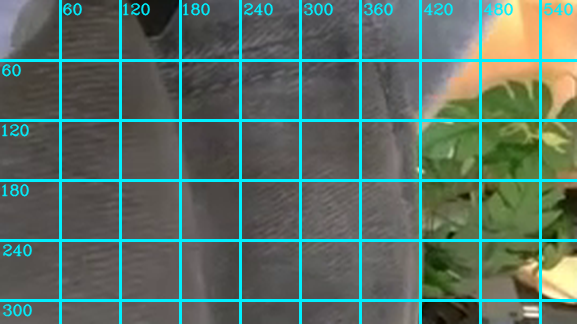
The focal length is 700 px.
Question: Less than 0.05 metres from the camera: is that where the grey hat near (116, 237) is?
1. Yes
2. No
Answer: 2. No

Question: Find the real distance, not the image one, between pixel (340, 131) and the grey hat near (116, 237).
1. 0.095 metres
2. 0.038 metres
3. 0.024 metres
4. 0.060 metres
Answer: 2. 0.038 metres

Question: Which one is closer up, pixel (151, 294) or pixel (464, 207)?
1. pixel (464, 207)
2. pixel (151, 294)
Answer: 2. pixel (151, 294)

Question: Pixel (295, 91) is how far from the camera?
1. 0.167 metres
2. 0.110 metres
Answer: 2. 0.110 metres

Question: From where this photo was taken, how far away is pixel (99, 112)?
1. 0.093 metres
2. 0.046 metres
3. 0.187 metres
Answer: 1. 0.093 metres

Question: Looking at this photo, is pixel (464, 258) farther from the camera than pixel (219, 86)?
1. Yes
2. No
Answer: 1. Yes

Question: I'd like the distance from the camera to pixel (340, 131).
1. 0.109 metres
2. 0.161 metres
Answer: 1. 0.109 metres

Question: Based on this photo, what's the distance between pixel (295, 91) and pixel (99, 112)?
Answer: 0.032 metres

